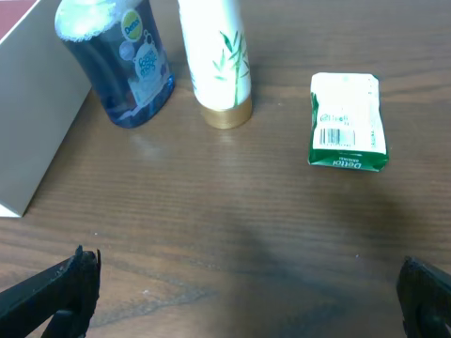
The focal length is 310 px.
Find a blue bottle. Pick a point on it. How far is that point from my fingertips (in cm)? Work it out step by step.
Where the fingertips would meet: pixel (246, 279), depth ~ 9.5 cm
Blue bottle: pixel (106, 31), depth ~ 21.5 cm
Forward = object depth - fingertip depth = 21.5 - 9.5 = 12.0 cm
Right of the fingertips ~ -10.0 cm
Down from the fingertips ~ -13.2 cm
Distance = sqrt(forward**2 + right**2 + down**2) = sqrt(12.0**2 + (-10.0)**2 + (-13.2)**2) = 20.5 cm
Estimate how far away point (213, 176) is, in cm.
24.5
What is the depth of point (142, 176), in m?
0.25
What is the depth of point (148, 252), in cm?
21.2
